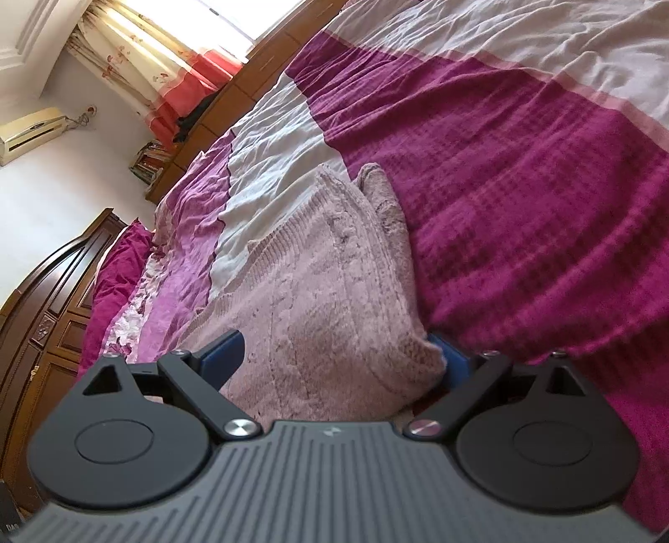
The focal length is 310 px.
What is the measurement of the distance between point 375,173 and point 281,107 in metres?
0.656

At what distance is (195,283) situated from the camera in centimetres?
54.1

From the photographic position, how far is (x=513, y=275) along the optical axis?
0.418 ft

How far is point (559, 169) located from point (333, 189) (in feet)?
0.642

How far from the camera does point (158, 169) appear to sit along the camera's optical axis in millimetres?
2263

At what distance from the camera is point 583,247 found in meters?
0.104

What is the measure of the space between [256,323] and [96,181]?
8.070 ft

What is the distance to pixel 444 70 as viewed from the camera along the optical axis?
0.276 m

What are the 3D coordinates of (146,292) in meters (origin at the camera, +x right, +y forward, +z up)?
(-0.685, 0.989, -0.111)

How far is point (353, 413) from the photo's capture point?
5.70 inches

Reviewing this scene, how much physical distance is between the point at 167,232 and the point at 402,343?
49.70 inches

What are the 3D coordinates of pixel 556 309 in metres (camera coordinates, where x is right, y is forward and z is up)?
(0.089, 0.102, -0.019)

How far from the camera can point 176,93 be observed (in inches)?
76.45

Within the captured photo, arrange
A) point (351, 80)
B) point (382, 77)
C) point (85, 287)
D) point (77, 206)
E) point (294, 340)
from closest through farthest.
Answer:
point (294, 340) → point (382, 77) → point (351, 80) → point (85, 287) → point (77, 206)

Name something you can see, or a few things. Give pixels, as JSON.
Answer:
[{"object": "pink sweater", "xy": [330, 301]}]

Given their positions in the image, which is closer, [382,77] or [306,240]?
[306,240]

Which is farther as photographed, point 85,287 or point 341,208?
point 85,287

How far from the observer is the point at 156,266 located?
113.1 centimetres
